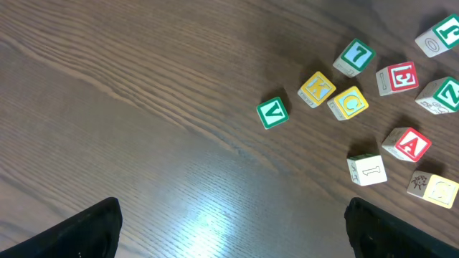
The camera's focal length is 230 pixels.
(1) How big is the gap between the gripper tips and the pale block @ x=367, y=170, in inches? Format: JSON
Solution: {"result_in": 9.1}
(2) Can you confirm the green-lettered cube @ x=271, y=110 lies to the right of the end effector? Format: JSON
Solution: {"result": true}
